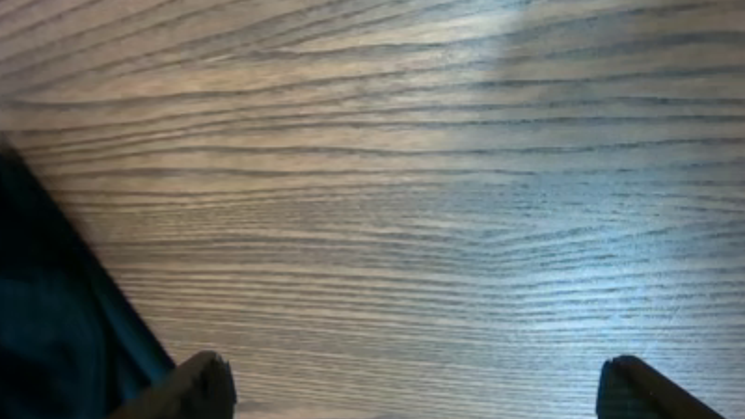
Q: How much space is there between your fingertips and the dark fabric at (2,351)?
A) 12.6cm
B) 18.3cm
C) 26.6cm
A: C) 26.6cm
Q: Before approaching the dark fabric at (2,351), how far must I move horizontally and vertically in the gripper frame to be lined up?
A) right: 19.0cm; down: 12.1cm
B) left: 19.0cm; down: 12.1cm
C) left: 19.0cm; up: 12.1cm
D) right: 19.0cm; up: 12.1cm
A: B) left: 19.0cm; down: 12.1cm
